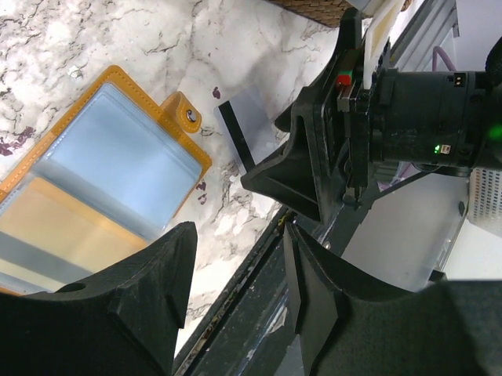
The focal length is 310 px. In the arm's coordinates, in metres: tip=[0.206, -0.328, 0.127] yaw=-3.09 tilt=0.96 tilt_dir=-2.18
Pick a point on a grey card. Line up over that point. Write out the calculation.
Grey card: pixel (249, 126)
Where the gripper would land: (152, 200)
Offset right in the picture ≈ 0.102 m
Offset up in the picture ≈ 0.056 m
Picture right, in the arm's axes = (cos(yaw), sin(yaw)) = (cos(-3.09), sin(-3.09)) = (-0.999, -0.052)
Picture up, in the arm's axes = (-sin(yaw), cos(yaw)) = (0.052, -0.999)
Move = offset right × picture right + offset up × picture up = 0.102 × (-0.999, -0.052) + 0.056 × (0.052, -0.999) = (-0.099, -0.061) m
New position = tip + move = (0.206, -0.328) + (-0.099, -0.061) = (0.107, -0.389) m
Length of the move = √((-0.099)² + (-0.061)²) = 0.116 m
Lined up already (within 0.02 m)? 0.116 ≥ 0.02, so no
